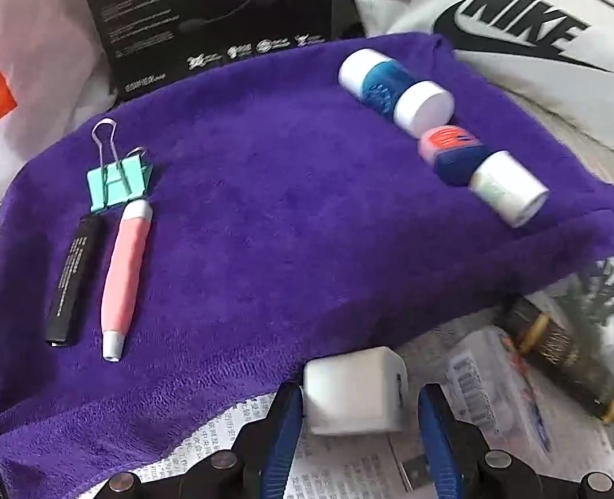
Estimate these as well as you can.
whats closer to the camera the black tube seen at (74, 278) or the white cube charger seen at (355, 399)
Reply in plain English. The white cube charger is the nearer one.
Guess how far the surface at (559, 439) is from the lens. Reply in plain English. That's 4.0 inches.
Of the blue-white jar seen at (395, 90) and the white cylinder seen at (509, 187), which one is farther from the camera? Reply in plain English. The blue-white jar, by depth.
